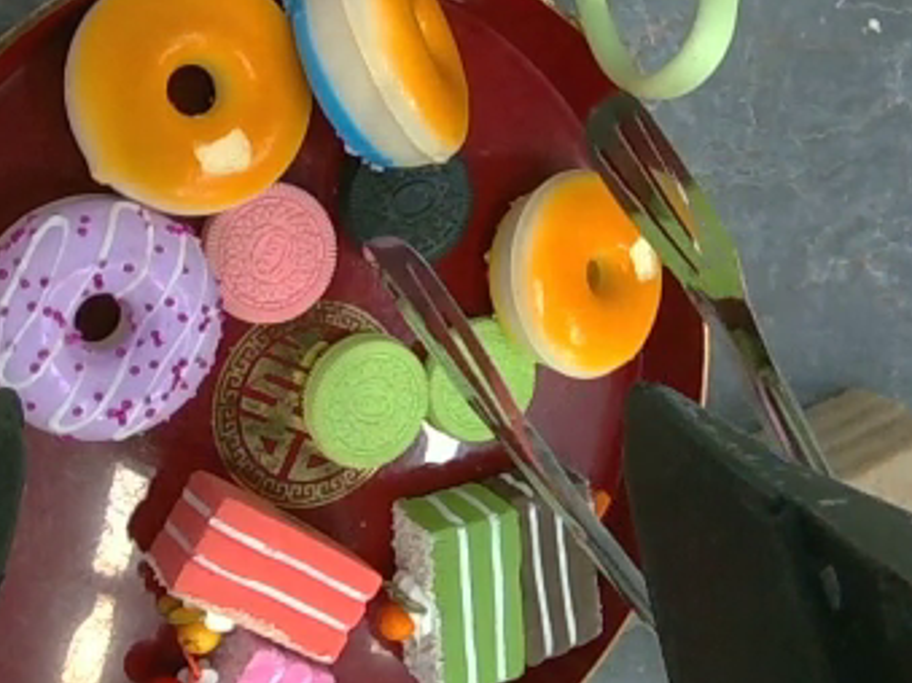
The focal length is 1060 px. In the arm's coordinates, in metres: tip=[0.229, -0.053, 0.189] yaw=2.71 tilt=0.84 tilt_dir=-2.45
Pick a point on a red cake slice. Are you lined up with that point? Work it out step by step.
Red cake slice: pixel (238, 557)
Going straight down, the gripper lands at: (87, 285)
Offset right in the image ≈ 0.044 m
Offset up in the image ≈ -0.086 m
Image right, in the arm's axes = (cos(yaw), sin(yaw)) = (cos(2.71), sin(2.71)) = (-0.908, 0.418)
Image up, in the arm's axes = (-sin(yaw), cos(yaw)) = (-0.418, -0.908)
Move = offset right · image right + offset up · image up = 0.044 · (-0.908, 0.418) + (-0.086) · (-0.418, -0.908) = (-0.004, 0.096) m
Target = tip + move = (0.229, -0.053) + (-0.004, 0.096) = (0.225, 0.043) m
Length of the move = √((-0.004)² + 0.096²) = 0.096 m
Lined up (within 0.02 m)? 0.096 ≥ 0.02, so no
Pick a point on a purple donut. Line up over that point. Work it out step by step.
Purple donut: pixel (92, 294)
Going straight down, the gripper lands at: (87, 285)
Offset right in the image ≈ 0.003 m
Offset up in the image ≈ -0.004 m
Image right, in the arm's axes = (cos(yaw), sin(yaw)) = (cos(2.71), sin(2.71)) = (-0.908, 0.418)
Image up, in the arm's axes = (-sin(yaw), cos(yaw)) = (-0.418, -0.908)
Move = offset right · image right + offset up · image up = 0.003 · (-0.908, 0.418) + (-0.004) · (-0.418, -0.908) = (-0.001, 0.005) m
Target = tip + move = (0.229, -0.053) + (-0.001, 0.005) = (0.228, -0.048) m
Length of the move = √((-0.001)² + 0.005²) = 0.005 m
Already lined up (within 0.02 m)? 0.005 < 0.02, so yes
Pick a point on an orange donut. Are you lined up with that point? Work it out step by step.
Orange donut: pixel (189, 95)
Going straight down, the gripper lands at: (87, 285)
Offset right in the image ≈ 0.032 m
Offset up in the image ≈ 0.050 m
Image right, in the arm's axes = (cos(yaw), sin(yaw)) = (cos(2.71), sin(2.71)) = (-0.908, 0.418)
Image up, in the arm's axes = (-sin(yaw), cos(yaw)) = (-0.418, -0.908)
Move = offset right · image right + offset up · image up = 0.032 · (-0.908, 0.418) + 0.050 · (-0.418, -0.908) = (-0.050, -0.032) m
Target = tip + move = (0.229, -0.053) + (-0.050, -0.032) = (0.179, -0.085) m
Length of the move = √((-0.050)² + (-0.032)²) = 0.059 m
Lined up (within 0.02 m)? 0.059 ≥ 0.02, so no
